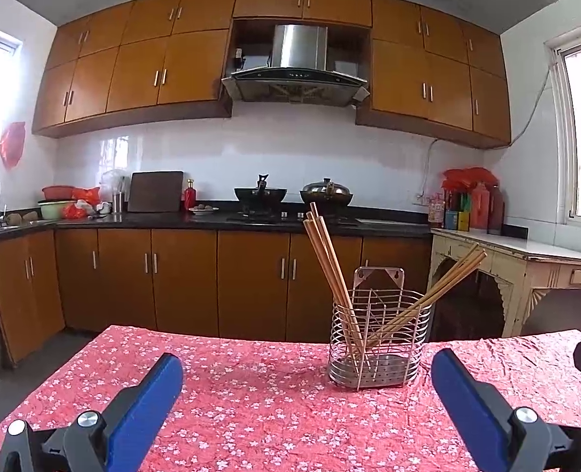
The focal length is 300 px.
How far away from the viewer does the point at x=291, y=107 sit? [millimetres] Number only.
1990

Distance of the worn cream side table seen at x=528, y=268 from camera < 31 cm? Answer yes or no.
No

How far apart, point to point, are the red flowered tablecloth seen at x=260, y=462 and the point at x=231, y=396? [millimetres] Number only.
125

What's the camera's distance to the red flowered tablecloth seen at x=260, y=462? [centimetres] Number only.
24.2

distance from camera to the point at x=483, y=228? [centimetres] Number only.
172.0

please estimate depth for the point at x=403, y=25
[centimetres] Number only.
156.5

